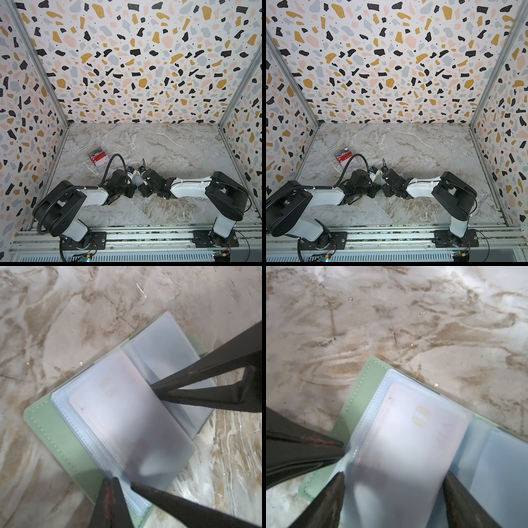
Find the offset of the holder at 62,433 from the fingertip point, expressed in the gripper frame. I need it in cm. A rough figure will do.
3 cm to the left, 3 cm up, 1 cm forward.

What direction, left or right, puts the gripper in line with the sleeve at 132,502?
Right.

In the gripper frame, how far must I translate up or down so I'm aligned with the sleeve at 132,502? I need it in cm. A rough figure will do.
1 cm down.

